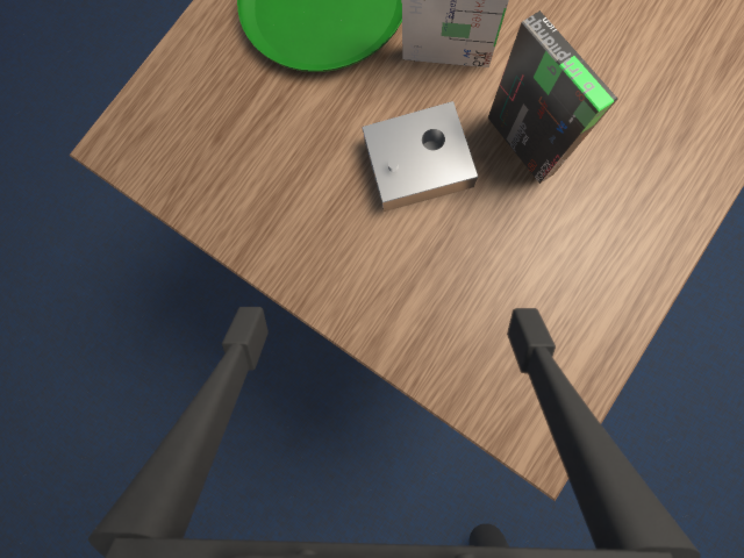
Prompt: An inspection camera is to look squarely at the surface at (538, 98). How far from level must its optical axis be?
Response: Approx. 0 degrees.

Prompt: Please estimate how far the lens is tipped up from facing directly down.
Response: Approx. 11 degrees.

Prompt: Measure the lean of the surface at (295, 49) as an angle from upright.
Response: Approx. 90 degrees.

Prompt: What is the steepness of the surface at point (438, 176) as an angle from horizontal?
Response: Approx. 0 degrees.

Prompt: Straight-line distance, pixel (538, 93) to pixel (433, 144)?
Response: Approx. 10.7 centimetres.

